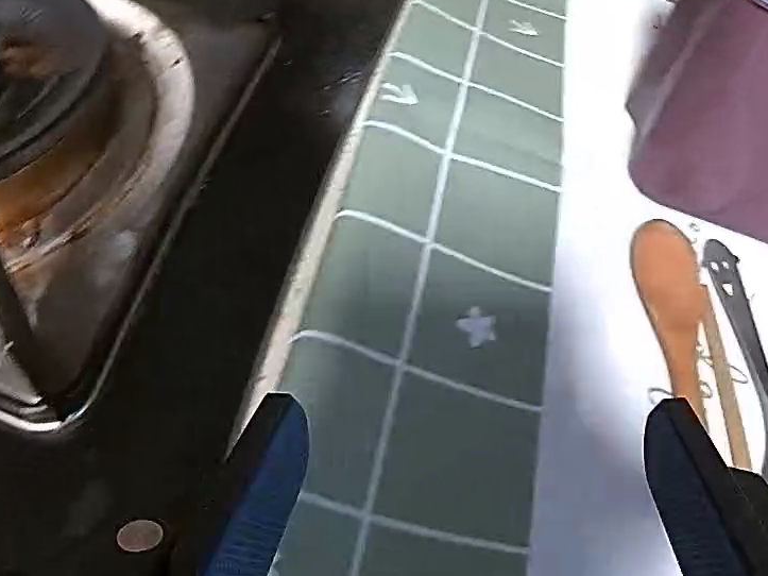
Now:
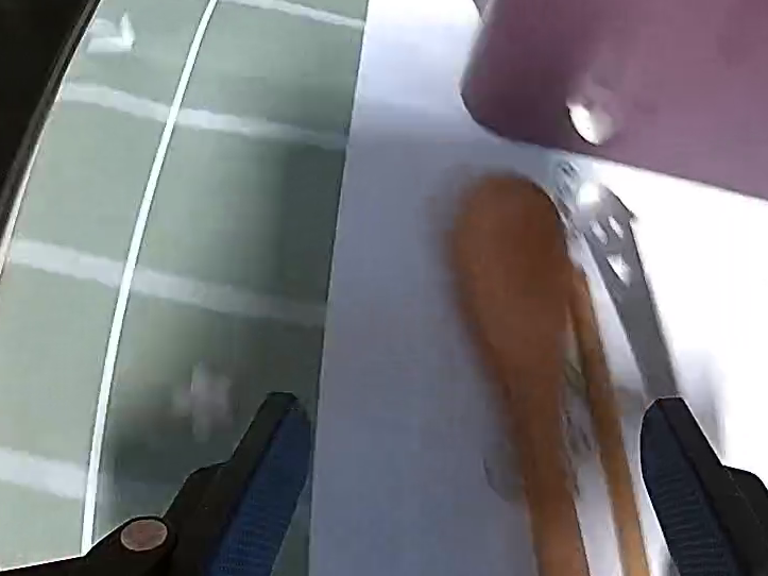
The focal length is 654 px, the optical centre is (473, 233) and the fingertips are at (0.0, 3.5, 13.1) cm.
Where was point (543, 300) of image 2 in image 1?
[684, 300]
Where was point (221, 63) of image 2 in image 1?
[474, 126]
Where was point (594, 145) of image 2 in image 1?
[709, 213]
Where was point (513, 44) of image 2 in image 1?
[670, 140]
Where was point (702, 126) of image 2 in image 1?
out of view
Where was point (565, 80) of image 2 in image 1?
[700, 166]
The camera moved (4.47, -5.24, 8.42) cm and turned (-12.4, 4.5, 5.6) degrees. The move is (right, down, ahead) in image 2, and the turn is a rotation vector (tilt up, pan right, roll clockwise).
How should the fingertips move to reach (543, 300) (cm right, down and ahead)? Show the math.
In image 1: (684, 300)
Lens distortion: small
Corrected for the turn = (684, 300) rotated by (12.4, -4.5, -5.6) degrees = (628, 140)
Parallax in y = 140 − 300 = -160 px
Pixels from centre = 140 − 233 = -93 px
Depth = (focal length × move down − pixels from centre × move ahead) ÷ parallax = (654 × (-5.24) − (-93) × 8.42) ÷ (-160) = (-3426.96 − (-783.06)) ÷ (-160) = -2643.9 ÷ (-160) = 16.5 cm
Right of the camera = (x − centre x) × depth ÷ focal length = (543 − 473) × 16.5 ÷ 654 = 1.8 cm
Down from the camera = (y − centre y) × depth ÷ focal length = (300 − 233) × 16.5 ÷ 654 = 1.7 cm
Offset = (right, down, depth) − fingertips = (1.8, 1.7, 16.5) − (0.0, 3.5, 13.1) = (1.8, -1.8, 3.4) cm
If I closed now, would that point be between the fingertips? no
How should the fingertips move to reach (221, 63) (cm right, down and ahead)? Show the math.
In image 1: (474, 126)
Lens distortion: too large to triangulate
Depth ≈ 17.2 cm
Right of the camera ≈ -7.2 cm
Down from the camera ≈ -4.9 cm
Offset = (right, down, depth) − fingertips = (-7.2, -4.9, 17.2) − (0.0, 3.5, 13.1) = (-7.2, -8.4, 4.1) cm
If I closed now, would that point be between the fingertips? no
